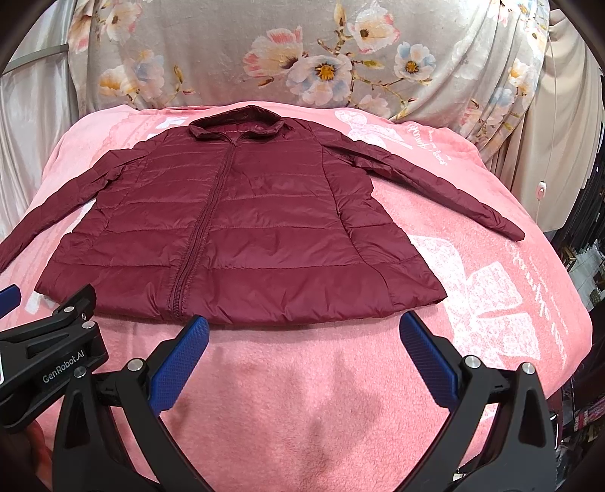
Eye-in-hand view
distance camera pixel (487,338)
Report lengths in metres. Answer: 0.203
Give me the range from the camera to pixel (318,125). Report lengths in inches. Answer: 21.4
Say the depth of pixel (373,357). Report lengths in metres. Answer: 0.191
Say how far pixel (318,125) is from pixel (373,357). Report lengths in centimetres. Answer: 54.3
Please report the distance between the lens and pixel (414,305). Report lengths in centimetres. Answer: 20.7
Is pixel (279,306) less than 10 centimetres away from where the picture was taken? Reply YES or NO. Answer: NO
